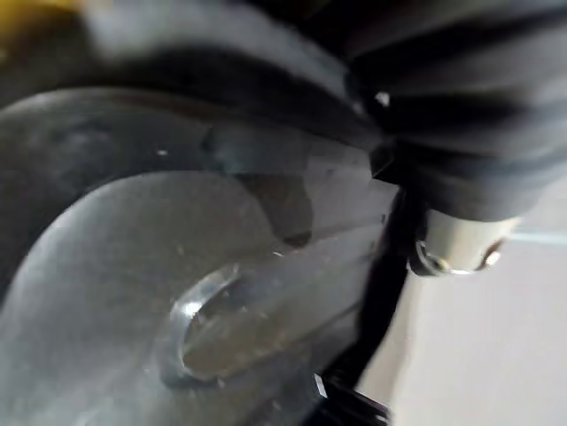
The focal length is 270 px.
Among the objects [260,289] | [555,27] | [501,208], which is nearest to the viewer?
[555,27]

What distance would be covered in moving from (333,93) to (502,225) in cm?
8.8

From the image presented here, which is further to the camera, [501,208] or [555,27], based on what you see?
[501,208]

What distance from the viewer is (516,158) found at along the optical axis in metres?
0.07

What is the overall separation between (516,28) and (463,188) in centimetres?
6.2

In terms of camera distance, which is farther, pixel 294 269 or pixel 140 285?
pixel 294 269

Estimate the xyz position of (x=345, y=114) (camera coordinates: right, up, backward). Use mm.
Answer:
(14, 28, -71)

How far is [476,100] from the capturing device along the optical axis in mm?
73

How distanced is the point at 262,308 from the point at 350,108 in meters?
0.06

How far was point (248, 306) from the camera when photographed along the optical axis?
6.6 centimetres

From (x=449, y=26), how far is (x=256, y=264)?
5.9 cm

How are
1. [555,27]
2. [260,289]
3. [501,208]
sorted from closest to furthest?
[555,27]
[260,289]
[501,208]

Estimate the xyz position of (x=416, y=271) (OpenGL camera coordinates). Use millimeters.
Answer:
(57, -23, -122)

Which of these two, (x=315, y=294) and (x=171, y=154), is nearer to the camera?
(x=171, y=154)

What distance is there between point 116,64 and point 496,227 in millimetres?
126

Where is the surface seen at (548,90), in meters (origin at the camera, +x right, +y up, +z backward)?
(0.065, 0.033, -0.066)

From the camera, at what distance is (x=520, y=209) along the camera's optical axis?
0.313 ft

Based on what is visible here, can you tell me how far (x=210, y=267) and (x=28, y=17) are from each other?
0.05 meters

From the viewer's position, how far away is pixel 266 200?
0.206 ft

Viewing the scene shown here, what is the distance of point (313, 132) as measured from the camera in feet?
0.21

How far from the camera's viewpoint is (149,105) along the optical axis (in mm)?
46

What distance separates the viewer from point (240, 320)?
66 millimetres

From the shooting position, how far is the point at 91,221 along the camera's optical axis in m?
0.05
